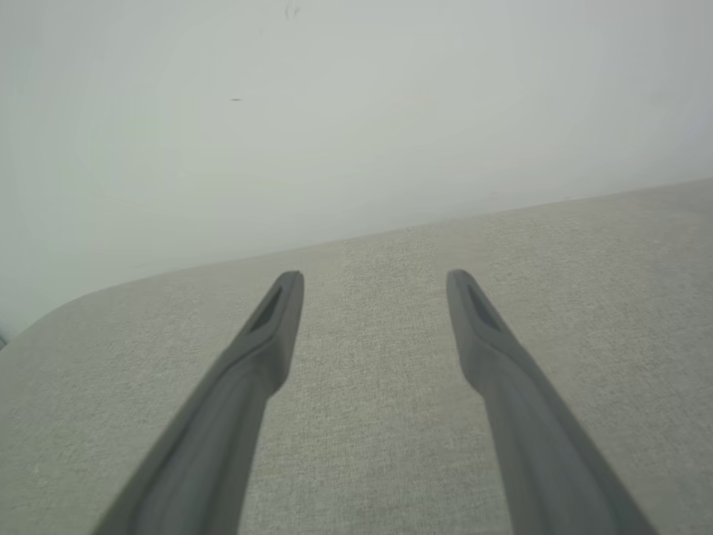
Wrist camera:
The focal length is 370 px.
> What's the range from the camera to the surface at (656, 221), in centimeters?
31.9 centimeters
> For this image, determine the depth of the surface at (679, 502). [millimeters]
144 millimeters
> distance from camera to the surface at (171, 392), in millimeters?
268 millimeters
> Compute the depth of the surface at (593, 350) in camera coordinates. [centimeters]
21.4 centimeters
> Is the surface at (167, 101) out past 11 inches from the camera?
Yes
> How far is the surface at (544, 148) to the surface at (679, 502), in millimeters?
534 millimeters
